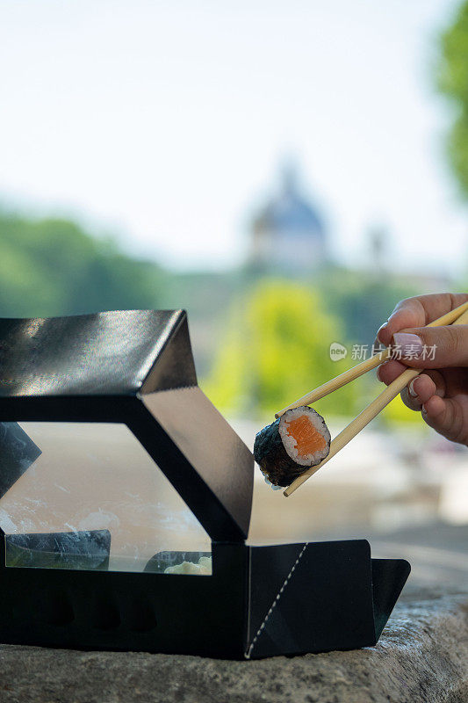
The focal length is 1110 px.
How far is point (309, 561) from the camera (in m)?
0.45
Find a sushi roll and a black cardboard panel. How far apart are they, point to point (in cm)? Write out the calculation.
Sushi roll: pixel (291, 445), depth ~ 44.8 cm
Black cardboard panel: pixel (312, 598), depth ~ 44.6 cm
Offset across the image ~ 6.2 cm
Depth offset = 44.8 - 44.6 = 0.2 cm
Distance = sqrt(offset across the image**2 + depth offset**2) = sqrt(6.2**2 + 0.2**2) = 6.2 cm
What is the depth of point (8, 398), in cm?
43.9
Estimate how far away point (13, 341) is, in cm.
46.8
